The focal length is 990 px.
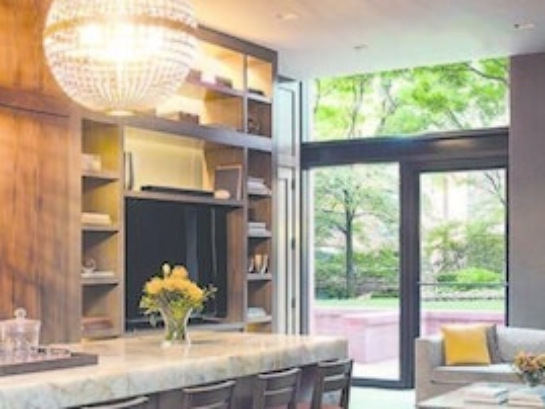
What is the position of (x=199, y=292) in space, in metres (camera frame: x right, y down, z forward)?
(-0.38, 0.45, 5.09)

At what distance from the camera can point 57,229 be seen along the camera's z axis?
6.67 metres

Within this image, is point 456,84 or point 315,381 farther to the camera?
point 456,84

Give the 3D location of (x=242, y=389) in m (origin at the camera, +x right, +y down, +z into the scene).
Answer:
(-0.16, 0.96, 5.09)

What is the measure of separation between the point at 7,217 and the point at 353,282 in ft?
17.7

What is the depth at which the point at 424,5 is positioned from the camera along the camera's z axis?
311 inches

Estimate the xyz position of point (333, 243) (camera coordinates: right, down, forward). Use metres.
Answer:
(0.66, 0.44, 11.08)

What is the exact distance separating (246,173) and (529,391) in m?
3.16

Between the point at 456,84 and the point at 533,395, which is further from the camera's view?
the point at 456,84

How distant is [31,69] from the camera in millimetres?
6552

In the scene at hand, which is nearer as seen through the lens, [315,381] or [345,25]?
[315,381]

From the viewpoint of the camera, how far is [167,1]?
4.41 meters

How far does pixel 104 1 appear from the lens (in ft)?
14.1

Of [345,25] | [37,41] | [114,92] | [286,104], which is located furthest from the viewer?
[286,104]

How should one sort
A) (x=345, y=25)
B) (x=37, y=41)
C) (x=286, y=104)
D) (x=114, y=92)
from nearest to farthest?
(x=114, y=92) < (x=37, y=41) < (x=345, y=25) < (x=286, y=104)

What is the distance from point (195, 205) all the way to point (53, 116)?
200 cm

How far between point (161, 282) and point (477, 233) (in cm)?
601

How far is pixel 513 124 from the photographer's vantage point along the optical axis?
10041 mm

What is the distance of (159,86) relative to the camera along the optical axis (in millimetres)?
4525

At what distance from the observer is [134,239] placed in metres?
7.68

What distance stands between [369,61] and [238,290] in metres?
2.79

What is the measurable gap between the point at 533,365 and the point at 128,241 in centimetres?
309

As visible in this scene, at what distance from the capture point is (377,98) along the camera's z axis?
11086mm
